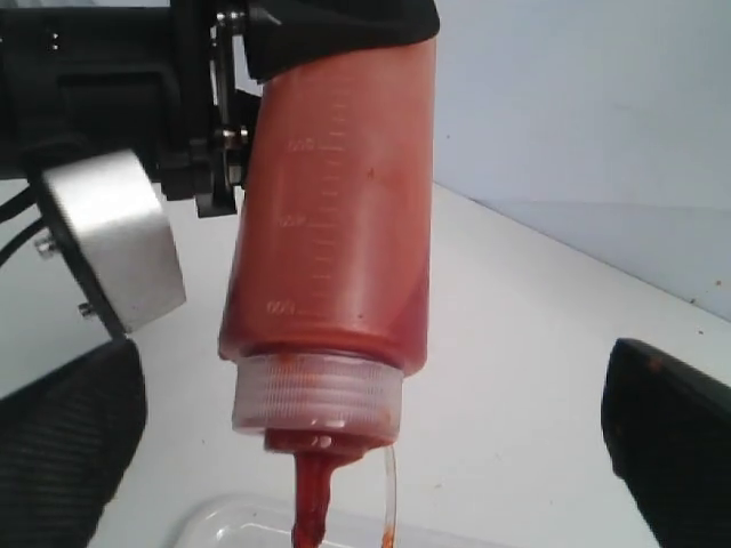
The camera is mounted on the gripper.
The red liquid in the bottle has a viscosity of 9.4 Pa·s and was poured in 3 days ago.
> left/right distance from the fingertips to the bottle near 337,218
Left 0.009 m.
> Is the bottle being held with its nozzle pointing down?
Yes, it points down.
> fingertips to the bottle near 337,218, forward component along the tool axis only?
0.041 m.
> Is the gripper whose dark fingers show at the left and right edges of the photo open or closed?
The gripper is open.
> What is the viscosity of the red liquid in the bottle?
9.4 Pa·s
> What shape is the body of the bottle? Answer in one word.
Cylindrical
